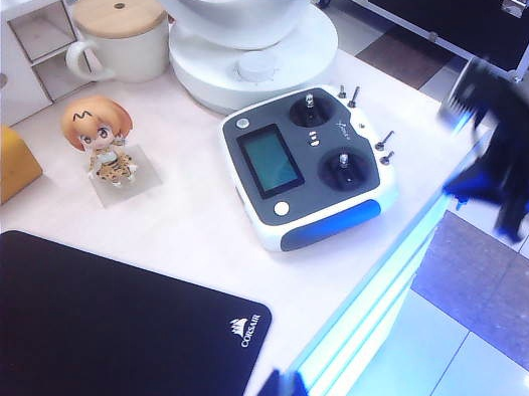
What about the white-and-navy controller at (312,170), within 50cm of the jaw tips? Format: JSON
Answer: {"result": true}
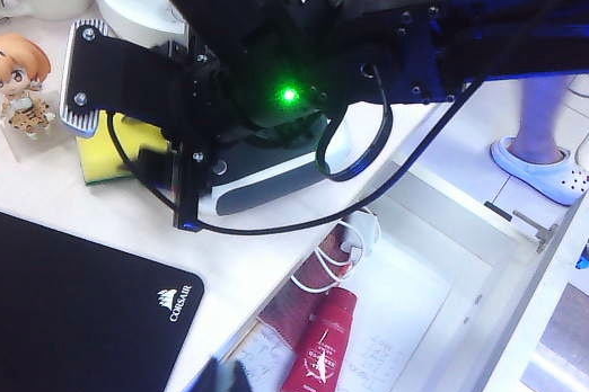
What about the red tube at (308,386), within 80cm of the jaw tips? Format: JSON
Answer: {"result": true}
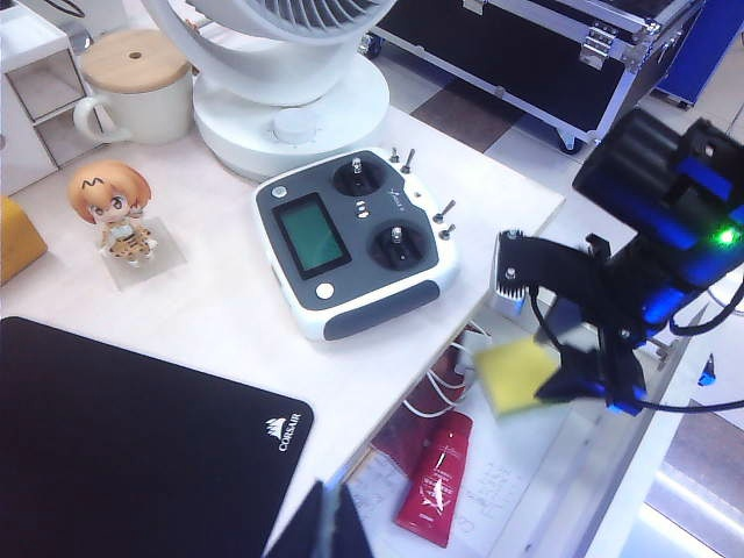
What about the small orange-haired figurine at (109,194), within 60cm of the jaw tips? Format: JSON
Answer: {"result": true}
